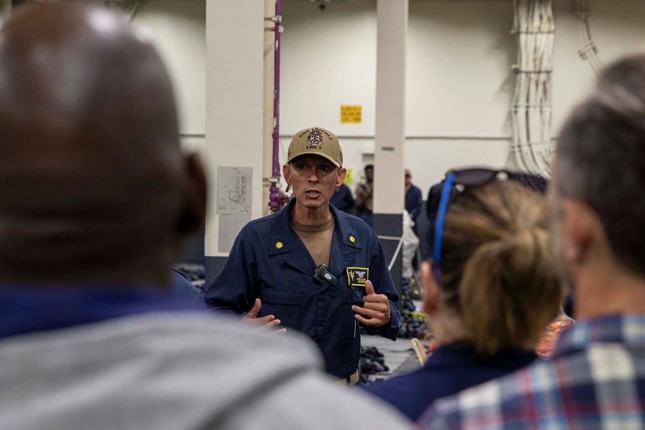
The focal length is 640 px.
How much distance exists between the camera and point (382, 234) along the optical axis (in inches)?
280

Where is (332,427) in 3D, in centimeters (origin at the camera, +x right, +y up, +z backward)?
(1, -19, -57)

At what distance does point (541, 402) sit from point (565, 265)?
0.21 metres

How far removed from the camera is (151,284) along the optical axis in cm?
64

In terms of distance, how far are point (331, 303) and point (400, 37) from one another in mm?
4783

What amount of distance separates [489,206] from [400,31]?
20.0 ft

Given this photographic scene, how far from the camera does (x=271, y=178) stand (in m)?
4.70

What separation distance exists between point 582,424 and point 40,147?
28.5 inches

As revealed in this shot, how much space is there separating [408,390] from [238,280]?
5.30ft

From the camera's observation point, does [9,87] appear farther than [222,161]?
No

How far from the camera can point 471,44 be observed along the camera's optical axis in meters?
11.1

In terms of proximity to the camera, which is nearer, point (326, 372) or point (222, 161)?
point (326, 372)

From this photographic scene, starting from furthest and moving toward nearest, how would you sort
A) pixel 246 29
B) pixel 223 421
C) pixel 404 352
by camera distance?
pixel 404 352
pixel 246 29
pixel 223 421

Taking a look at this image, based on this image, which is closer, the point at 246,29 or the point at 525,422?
the point at 525,422

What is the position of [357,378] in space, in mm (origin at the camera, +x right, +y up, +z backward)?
(159, -742, -2920)

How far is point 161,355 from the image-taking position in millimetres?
538

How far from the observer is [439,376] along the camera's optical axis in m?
1.17

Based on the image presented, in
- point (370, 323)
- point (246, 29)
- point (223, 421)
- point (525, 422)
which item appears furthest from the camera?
point (246, 29)

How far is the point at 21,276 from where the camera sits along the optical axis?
60 cm

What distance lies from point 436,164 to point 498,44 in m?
2.30

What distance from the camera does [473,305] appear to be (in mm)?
1117

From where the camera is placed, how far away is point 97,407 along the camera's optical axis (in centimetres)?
51

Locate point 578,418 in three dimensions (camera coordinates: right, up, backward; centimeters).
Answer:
(33, -26, -84)
